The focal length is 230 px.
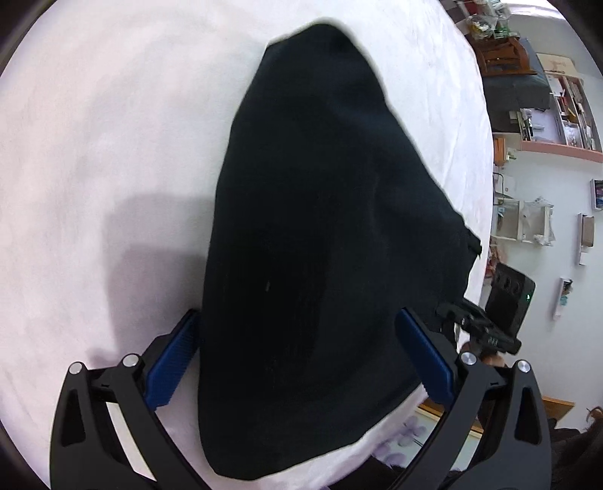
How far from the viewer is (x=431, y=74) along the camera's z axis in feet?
0.714

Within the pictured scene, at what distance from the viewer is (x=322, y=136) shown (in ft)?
0.373

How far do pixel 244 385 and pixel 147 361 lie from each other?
0.071m

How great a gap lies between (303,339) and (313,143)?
0.362ft

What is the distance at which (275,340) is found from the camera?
12.2 cm

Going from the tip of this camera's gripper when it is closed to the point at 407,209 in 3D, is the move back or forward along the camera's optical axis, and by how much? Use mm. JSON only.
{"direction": "forward", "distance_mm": 35}

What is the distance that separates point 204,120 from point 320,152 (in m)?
0.062

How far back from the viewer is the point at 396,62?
0.535 ft

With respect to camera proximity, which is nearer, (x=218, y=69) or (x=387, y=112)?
(x=218, y=69)

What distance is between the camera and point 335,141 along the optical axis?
0.118 metres

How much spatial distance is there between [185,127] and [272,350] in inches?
4.86

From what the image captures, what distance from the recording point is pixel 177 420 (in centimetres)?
10.7

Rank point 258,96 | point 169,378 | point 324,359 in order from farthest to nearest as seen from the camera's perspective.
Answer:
1. point 324,359
2. point 258,96
3. point 169,378

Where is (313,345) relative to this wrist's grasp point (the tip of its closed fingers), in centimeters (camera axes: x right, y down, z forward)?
(1.1, 2.5, 0.4)

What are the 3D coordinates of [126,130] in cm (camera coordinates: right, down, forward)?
(-7.2, -5.0, 6.8)

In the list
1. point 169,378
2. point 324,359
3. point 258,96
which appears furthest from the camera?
point 324,359

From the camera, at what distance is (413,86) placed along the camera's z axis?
188 millimetres

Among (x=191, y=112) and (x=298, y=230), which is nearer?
(x=191, y=112)

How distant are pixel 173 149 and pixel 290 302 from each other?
0.095 metres

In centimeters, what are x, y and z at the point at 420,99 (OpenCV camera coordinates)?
(14.4, -17.4, 19.9)

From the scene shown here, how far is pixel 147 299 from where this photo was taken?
9.2 centimetres

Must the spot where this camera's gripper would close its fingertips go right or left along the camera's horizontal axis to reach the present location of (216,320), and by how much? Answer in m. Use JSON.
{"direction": "left", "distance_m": 0.040}

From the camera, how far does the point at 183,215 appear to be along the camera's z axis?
9.5cm

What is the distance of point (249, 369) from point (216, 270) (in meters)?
0.062

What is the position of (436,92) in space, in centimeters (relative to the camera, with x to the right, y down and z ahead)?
(20.2, -22.5, 23.0)

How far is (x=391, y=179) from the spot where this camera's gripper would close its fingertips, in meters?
0.113

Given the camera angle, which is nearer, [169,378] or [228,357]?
[169,378]
